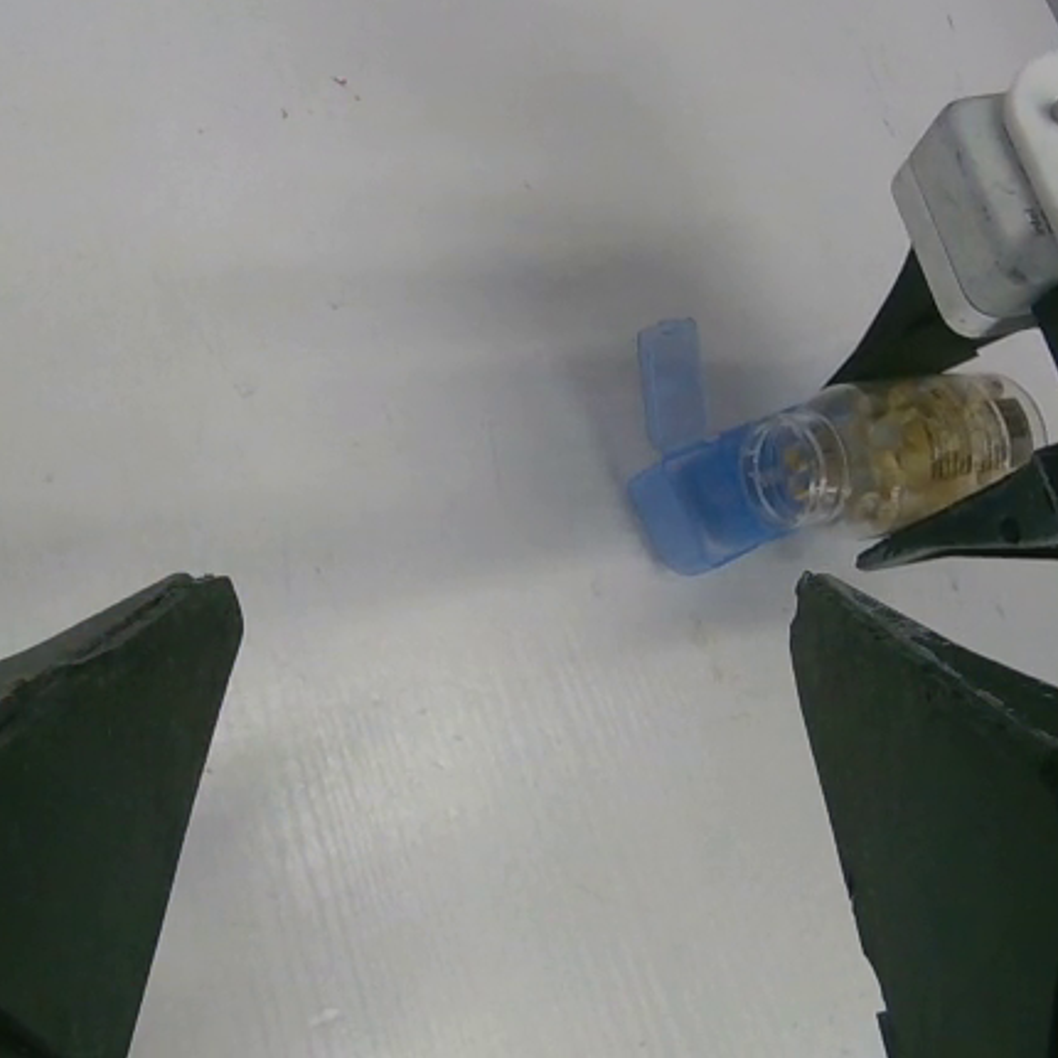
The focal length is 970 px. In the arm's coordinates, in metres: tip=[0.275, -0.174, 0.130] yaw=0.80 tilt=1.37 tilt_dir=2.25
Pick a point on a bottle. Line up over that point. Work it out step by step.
Bottle: at (867, 458)
Going straight down, the gripper lands at: (273, 723)
Offset right in the picture ≈ 0.151 m
Offset up in the picture ≈ 0.085 m
Picture right, in the arm's axes = (cos(yaw), sin(yaw)) = (cos(0.80), sin(0.80)) = (0.697, 0.717)
Picture up, in the arm's axes = (-sin(yaw), cos(yaw)) = (-0.717, 0.697)
Move = offset right * picture right + offset up * picture up = 0.151 * (0.697, 0.717) + 0.085 * (-0.717, 0.697) = (0.044, 0.168) m
New position = tip + move = (0.275, -0.174) + (0.044, 0.168) = (0.319, -0.006) m
Length of the move = sqrt(0.044^2 + 0.168^2) = 0.174 m
Lined up before moving (within 0.02 m)? 0.174 >= 0.02, so no
